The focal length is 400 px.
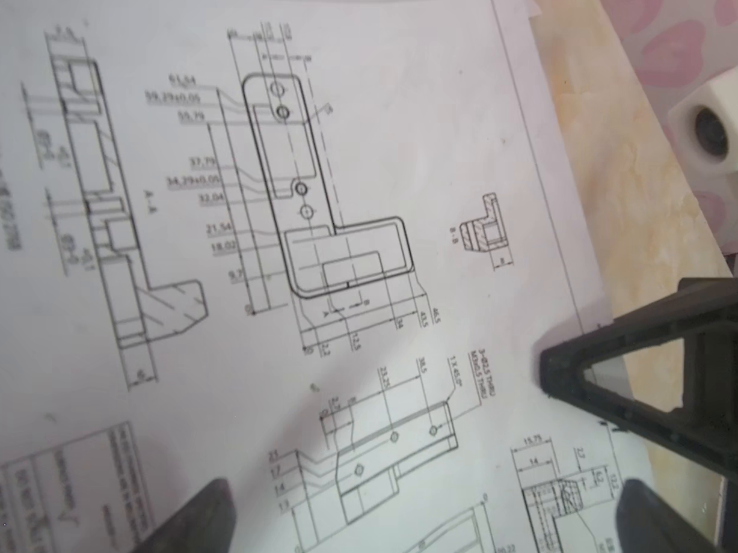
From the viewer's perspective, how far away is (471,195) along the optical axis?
6.66 inches

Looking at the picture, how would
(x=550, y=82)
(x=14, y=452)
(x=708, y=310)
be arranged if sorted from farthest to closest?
(x=550, y=82), (x=708, y=310), (x=14, y=452)

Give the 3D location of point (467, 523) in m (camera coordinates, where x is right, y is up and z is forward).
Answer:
(0.038, -0.086, 0.149)

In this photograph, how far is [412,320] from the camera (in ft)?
0.489

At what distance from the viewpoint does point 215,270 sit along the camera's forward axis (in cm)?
12.1

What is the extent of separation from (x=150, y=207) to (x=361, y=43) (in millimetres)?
95

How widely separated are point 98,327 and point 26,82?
0.056m

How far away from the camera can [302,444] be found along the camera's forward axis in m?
0.126

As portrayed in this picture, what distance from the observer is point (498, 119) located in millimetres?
185

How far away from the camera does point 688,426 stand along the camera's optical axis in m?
0.130

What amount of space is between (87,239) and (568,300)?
0.600ft

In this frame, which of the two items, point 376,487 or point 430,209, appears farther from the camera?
point 430,209

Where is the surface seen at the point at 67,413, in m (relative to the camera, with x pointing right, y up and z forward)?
(-0.067, -0.029, 0.102)

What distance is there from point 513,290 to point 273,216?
10.4 cm

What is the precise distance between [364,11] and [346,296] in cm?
10.5

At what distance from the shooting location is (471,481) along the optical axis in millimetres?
152

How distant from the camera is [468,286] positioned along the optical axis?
0.530ft

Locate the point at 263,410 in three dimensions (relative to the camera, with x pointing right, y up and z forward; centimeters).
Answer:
(-2.9, -3.6, 12.2)

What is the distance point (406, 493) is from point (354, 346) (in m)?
0.051

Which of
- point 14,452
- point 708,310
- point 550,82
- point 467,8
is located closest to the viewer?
point 14,452

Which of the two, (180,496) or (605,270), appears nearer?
(180,496)

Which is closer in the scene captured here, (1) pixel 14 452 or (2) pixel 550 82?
(1) pixel 14 452

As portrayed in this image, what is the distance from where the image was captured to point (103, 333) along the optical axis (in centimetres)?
10.7
